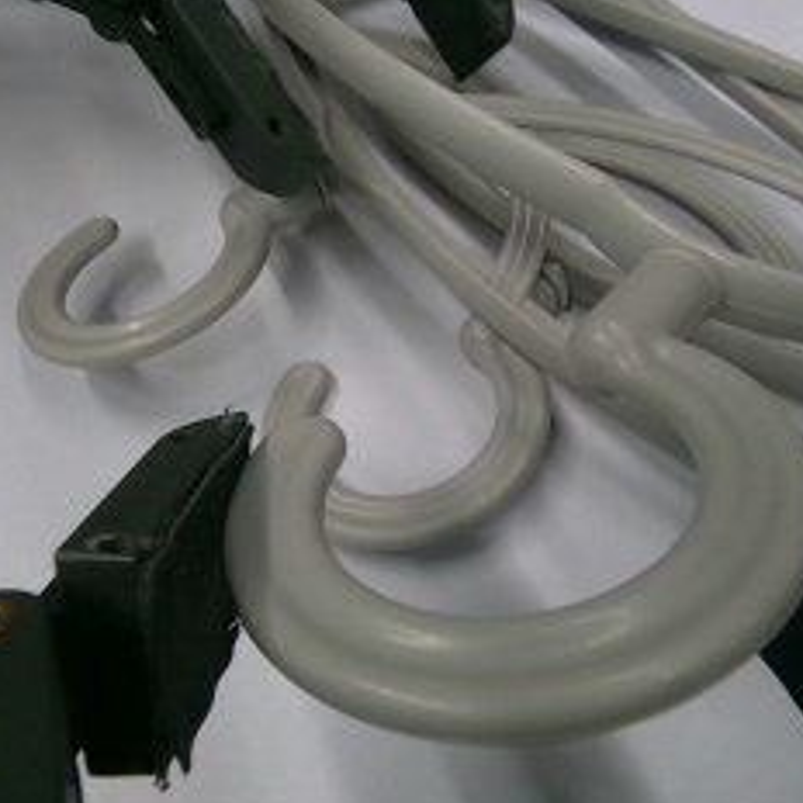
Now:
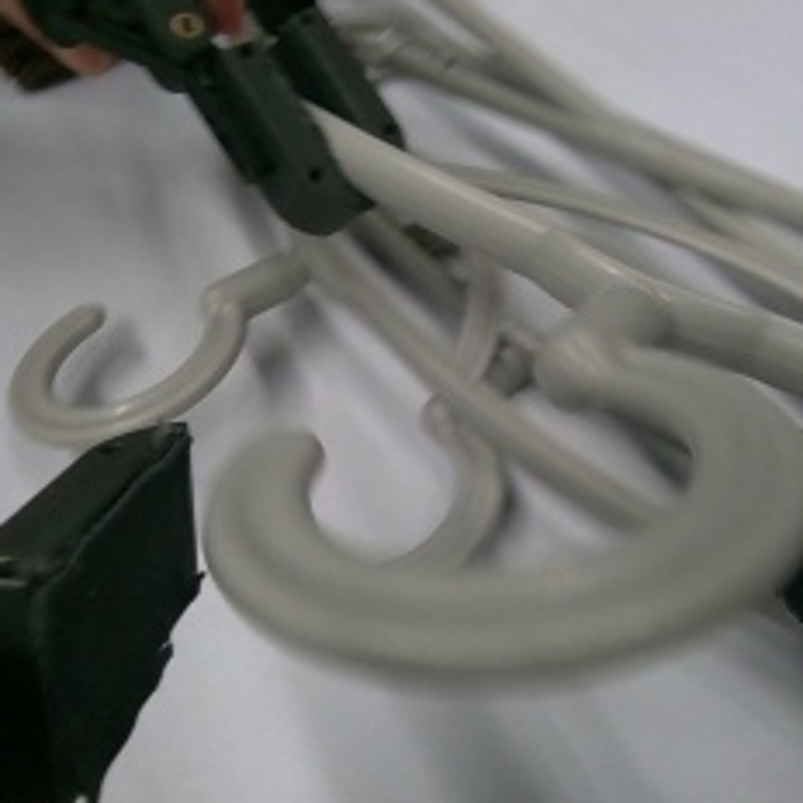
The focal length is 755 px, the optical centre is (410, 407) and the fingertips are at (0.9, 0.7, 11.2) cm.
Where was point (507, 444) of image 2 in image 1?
[549, 367]
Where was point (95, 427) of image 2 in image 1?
[109, 344]
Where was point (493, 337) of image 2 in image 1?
[538, 256]
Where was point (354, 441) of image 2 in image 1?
[386, 352]
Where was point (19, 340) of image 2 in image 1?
[27, 250]
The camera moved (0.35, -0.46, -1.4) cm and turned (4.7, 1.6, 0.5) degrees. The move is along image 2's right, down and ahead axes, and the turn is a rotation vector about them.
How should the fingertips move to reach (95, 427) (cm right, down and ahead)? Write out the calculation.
In image 1: (109, 344)
Lens distortion: small
Corrected for the turn = (109, 344) rotated by (-4.7, -1.6, -0.5) degrees = (85, 408)
Parallax in y = 408 - 427 = -19 px
Pixels from centre = 408 - 407 = 1 px
Depth = (focal length * move down - pixels from centre * move ahead) / parallax = (755 * (-0.46) - 1 * (-1.4)) / (-19) = (-347.3 - (-1.4)) / (-19) = -345.9 / (-19) = 18.2 cm
Right of the camera = (x - centre x) * depth / focal length = (95 - 410) * 18.2 / 755 = -7.6 cm
Down from the camera = (y - centre y) * depth / focal length = (427 - 407) * 18.2 / 755 = 0.5 cm
Offset = (right, down, depth) - fingertips = (-7.6, 0.5, 18.2) - (0.9, 0.7, 11.2) = (-8.5, -0.2, 7.0) cm
Between the fingers? no
